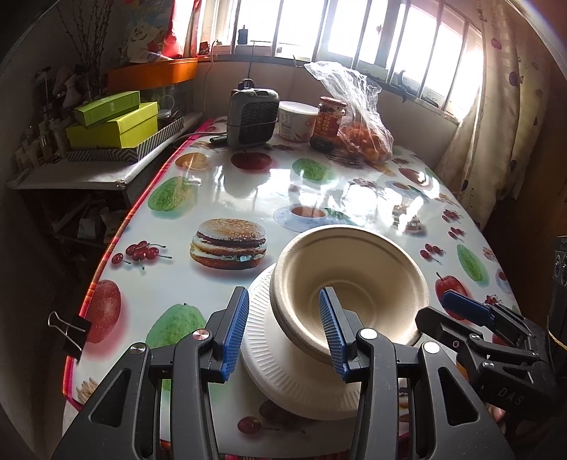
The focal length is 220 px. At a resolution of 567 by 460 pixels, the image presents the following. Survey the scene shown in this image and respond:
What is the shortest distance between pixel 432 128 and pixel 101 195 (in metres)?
1.289

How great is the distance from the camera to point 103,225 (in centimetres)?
53.2

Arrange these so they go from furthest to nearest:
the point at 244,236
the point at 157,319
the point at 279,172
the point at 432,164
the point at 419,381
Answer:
the point at 432,164 > the point at 279,172 > the point at 244,236 > the point at 157,319 > the point at 419,381

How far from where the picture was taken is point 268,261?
25.3 centimetres

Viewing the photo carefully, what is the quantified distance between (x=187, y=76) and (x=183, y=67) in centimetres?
5.2

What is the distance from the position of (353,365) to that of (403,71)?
3.154ft

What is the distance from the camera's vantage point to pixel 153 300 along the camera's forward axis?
195 millimetres

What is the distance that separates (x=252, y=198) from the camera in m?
0.330

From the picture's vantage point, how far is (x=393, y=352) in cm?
6.4

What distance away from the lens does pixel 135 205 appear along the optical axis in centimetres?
28.4

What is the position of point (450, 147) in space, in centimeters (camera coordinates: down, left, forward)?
(-37.2, -69.0, 63.7)

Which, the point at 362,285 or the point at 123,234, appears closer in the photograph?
the point at 362,285

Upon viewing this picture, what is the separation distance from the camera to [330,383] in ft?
0.485

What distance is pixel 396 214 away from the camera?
1.199ft

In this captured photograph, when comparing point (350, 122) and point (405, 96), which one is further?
point (405, 96)

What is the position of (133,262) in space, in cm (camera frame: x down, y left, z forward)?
(3.0, 18.0, 21.9)

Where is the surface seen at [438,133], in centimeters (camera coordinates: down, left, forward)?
(-42.9, -63.8, 64.5)

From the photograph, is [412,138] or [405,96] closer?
[405,96]

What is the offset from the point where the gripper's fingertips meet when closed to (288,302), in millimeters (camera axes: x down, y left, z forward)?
(9, -5, 15)

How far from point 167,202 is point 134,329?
195 mm

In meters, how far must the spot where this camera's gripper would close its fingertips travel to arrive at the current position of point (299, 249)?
0.062

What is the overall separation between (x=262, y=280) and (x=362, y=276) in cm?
10.0

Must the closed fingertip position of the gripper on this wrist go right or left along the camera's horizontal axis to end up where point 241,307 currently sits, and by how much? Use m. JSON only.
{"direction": "left", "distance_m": 0.020}

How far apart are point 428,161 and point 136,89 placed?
3.620 feet

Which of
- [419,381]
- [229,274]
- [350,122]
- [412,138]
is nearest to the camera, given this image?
[419,381]

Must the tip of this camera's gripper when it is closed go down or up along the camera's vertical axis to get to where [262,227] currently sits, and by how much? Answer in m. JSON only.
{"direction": "up", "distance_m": 0.049}

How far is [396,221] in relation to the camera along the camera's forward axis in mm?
349
